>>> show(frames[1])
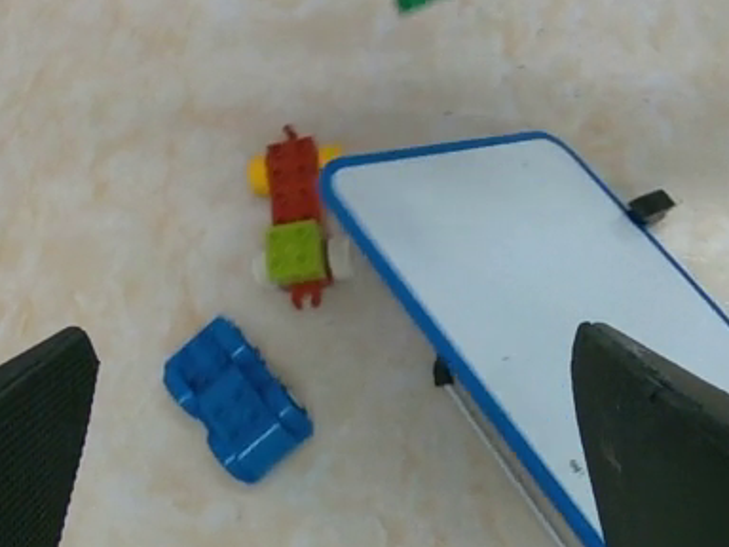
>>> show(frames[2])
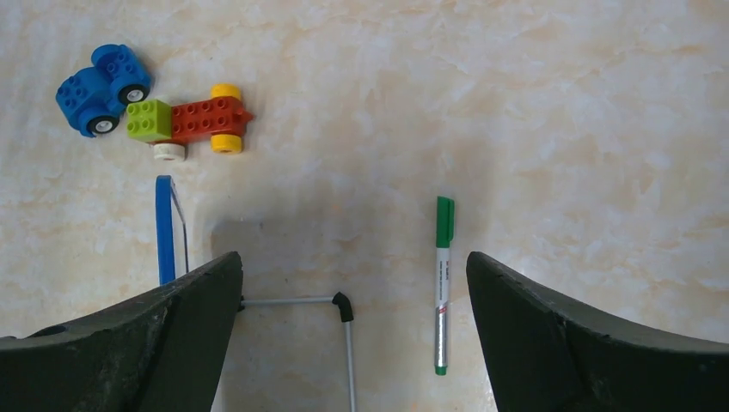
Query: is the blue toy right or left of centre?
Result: left
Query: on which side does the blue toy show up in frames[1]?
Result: left
